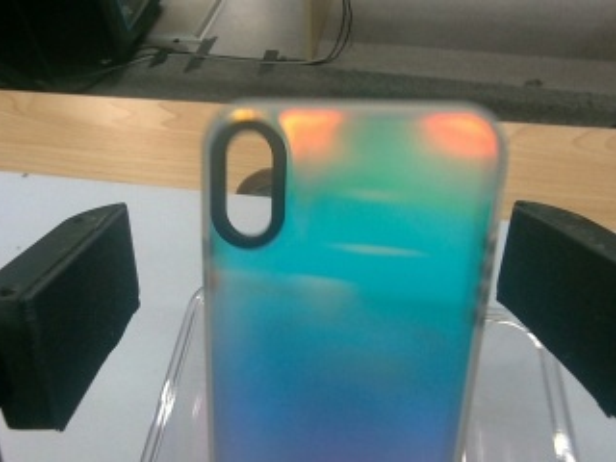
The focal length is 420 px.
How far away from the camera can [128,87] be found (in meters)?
1.398

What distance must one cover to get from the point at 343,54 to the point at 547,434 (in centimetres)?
153.3

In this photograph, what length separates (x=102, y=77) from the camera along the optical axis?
140.4cm

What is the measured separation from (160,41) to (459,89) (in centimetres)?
107.9

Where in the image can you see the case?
(353, 289)

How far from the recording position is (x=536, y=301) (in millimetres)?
89

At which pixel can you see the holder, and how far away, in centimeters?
[170,385], 17.7 centimeters

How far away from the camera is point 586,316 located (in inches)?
3.04

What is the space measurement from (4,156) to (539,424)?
14.12 inches

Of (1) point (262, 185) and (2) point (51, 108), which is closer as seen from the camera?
(1) point (262, 185)

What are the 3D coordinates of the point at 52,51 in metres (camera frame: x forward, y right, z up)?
(1.273, -0.805, 0.568)

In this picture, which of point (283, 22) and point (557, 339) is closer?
point (557, 339)

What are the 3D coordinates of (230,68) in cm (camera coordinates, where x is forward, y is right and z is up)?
(144.9, -27.3, 56.9)

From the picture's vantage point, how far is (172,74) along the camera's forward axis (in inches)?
56.39

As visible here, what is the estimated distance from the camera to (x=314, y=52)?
148.3 centimetres

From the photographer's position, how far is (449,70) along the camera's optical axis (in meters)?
1.463

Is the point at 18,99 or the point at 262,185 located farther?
the point at 18,99

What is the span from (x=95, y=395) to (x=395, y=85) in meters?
1.420

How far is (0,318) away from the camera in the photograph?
0.196ft
